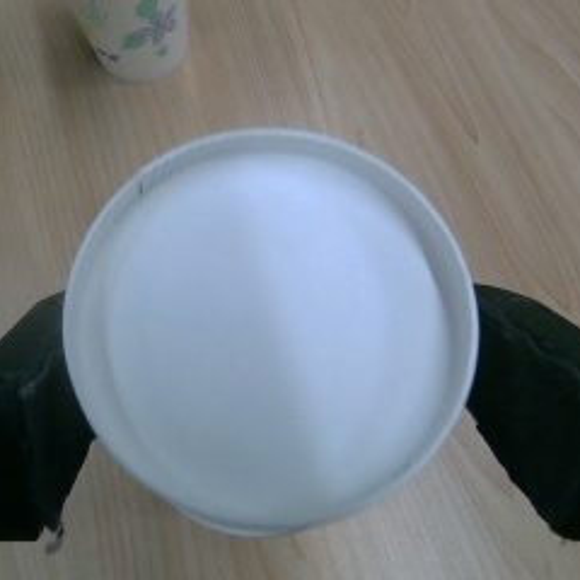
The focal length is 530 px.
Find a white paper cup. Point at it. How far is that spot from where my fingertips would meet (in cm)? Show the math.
Where the fingertips would meet: at (279, 320), depth ≈ 11.2 cm
White paper cup: at (138, 30), depth ≈ 25.5 cm
Forward = object depth - fingertip depth = 25.5 - 11.2 = 14.3 cm
Right of the fingertips ≈ -5.7 cm
Down from the fingertips ≈ -13.3 cm
Straight-line distance = sqrt(forward^2 + right^2 + down^2) = sqrt(14.3^2 + (-5.7)^2 + (-13.3)^2) = 20.3 cm
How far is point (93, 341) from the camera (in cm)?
7.1
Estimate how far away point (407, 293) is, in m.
0.074
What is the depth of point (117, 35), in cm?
25.8
